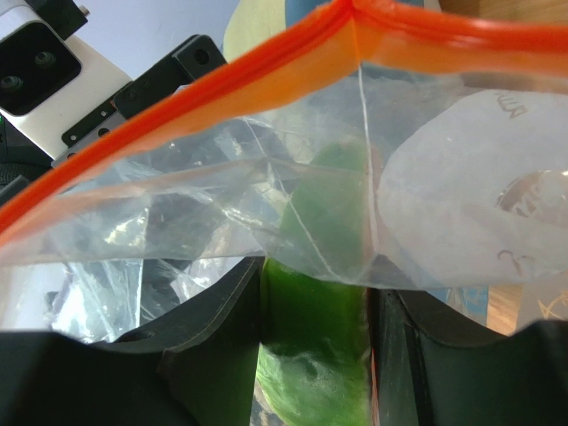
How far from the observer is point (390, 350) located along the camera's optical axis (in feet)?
0.259

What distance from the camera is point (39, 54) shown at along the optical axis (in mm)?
185

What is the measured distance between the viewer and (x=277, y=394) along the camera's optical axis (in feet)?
0.419

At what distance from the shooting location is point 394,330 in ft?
0.243

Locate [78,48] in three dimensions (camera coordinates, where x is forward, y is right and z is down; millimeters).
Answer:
(201, -104, -84)

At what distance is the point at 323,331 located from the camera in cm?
11.9

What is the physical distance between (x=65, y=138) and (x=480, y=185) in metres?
0.230

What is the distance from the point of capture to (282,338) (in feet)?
0.407

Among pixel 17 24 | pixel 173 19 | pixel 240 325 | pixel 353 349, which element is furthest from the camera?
pixel 173 19

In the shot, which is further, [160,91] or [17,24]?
[160,91]

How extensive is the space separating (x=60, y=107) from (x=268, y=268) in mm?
155

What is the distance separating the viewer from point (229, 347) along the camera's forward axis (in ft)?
0.272

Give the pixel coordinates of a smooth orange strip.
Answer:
[207,89]

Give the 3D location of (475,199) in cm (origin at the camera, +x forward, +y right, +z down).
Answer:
(21.7, 11.4, -0.8)

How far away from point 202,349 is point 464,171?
0.661 ft

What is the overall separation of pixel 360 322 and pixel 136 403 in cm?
8.2

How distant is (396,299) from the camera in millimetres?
91

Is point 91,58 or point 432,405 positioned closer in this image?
point 432,405
